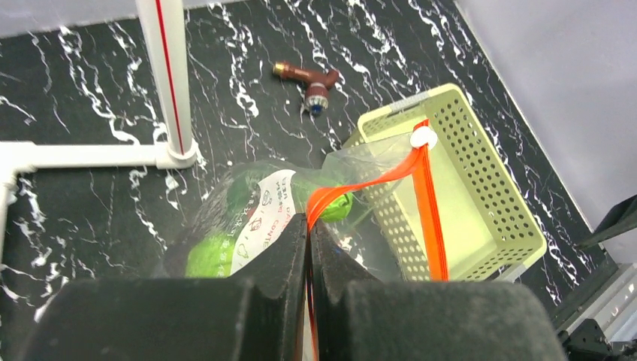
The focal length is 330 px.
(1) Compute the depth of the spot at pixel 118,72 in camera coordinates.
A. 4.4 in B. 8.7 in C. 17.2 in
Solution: C
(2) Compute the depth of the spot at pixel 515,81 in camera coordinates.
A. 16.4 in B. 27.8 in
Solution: B
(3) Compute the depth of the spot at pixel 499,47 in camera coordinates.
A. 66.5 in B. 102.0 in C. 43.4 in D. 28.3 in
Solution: D
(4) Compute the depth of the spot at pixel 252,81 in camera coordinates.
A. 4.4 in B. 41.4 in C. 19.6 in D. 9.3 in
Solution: C
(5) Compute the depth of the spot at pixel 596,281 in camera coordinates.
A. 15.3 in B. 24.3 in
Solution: B
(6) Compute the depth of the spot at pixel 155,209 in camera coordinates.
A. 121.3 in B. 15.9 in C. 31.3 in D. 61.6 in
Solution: B
